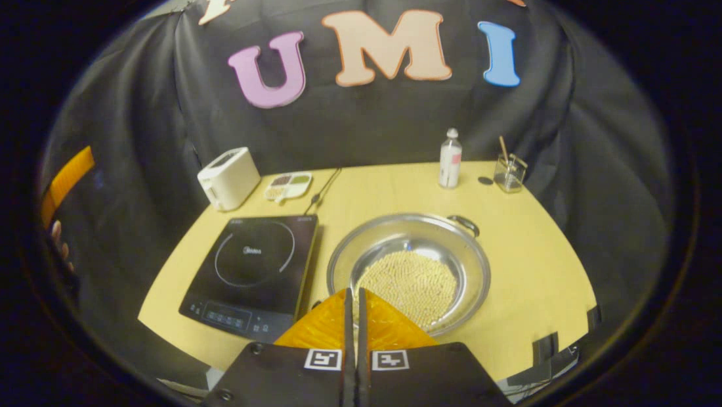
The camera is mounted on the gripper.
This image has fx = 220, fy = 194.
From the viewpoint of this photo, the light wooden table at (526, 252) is 36.6 cm away.
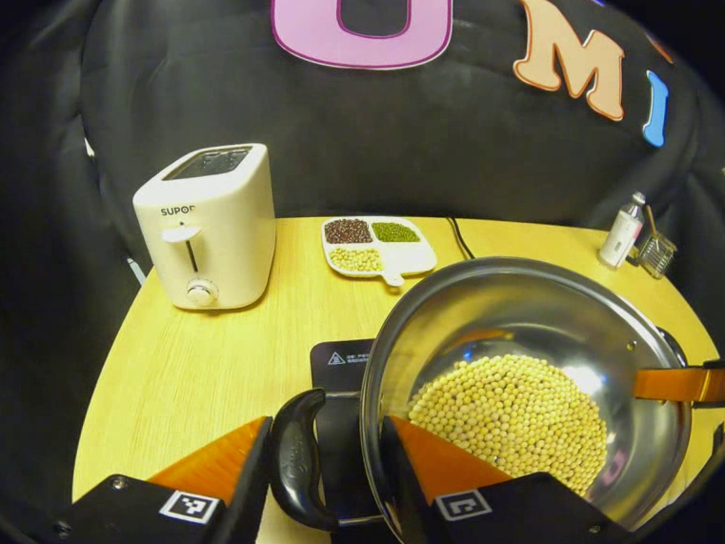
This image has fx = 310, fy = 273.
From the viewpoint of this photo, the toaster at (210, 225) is 23.8 cm away.
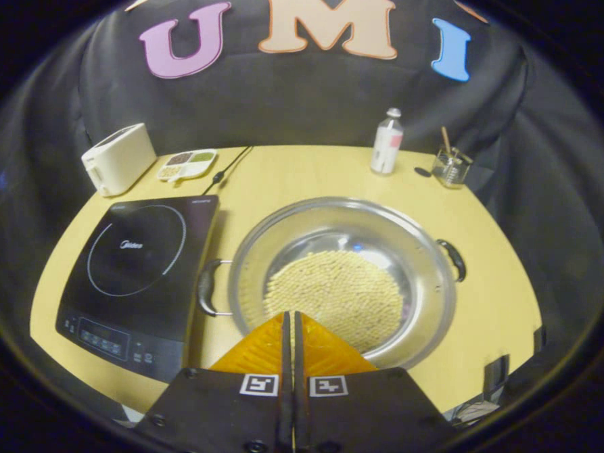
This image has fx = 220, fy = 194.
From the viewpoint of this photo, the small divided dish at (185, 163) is 51.0 cm away.
